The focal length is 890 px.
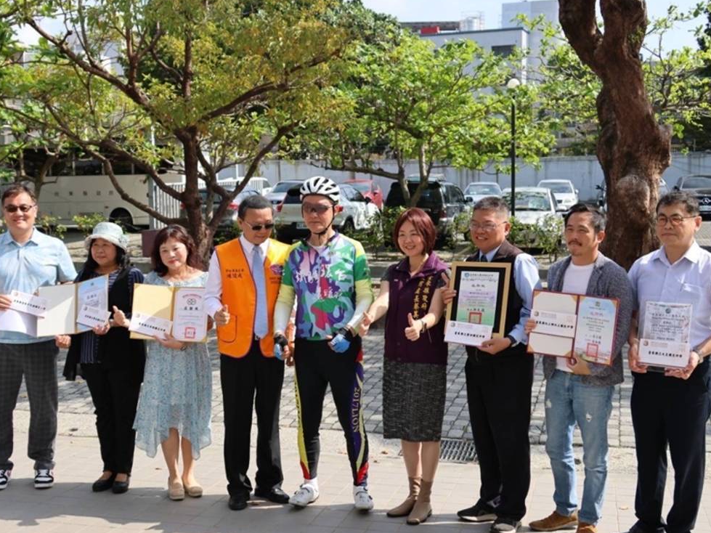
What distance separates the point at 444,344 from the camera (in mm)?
5093

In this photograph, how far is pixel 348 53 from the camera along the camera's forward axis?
36.6 ft

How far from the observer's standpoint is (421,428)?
5077mm

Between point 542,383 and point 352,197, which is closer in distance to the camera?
point 542,383

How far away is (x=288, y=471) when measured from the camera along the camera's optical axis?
619cm

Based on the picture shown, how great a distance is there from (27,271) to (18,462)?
1.62 m

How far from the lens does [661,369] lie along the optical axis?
4.48 metres

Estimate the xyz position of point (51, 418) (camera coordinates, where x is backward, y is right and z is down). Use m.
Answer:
(-5.86, -2.00, 1.00)

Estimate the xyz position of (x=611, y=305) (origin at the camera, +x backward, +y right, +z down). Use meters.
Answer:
(-4.50, 1.28, 0.19)

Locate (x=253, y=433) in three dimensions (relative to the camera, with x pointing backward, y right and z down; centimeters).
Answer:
(-705, -81, 132)

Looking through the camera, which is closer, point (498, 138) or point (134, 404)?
point (134, 404)

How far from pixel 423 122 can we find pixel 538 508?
38.1 ft

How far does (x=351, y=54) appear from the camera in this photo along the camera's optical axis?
11432 millimetres

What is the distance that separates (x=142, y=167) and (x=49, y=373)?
6014 millimetres

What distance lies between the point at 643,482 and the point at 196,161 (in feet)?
26.3

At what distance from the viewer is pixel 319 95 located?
1104 cm

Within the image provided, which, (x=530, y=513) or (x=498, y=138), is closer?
(x=530, y=513)

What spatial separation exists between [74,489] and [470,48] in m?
13.3

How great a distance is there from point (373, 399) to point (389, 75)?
30.4ft

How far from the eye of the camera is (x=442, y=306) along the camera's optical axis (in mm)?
5070

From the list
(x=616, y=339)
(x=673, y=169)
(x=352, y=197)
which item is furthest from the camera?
(x=673, y=169)

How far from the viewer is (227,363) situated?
5.46m

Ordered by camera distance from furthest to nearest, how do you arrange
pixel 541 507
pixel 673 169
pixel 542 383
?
pixel 673 169 → pixel 542 383 → pixel 541 507
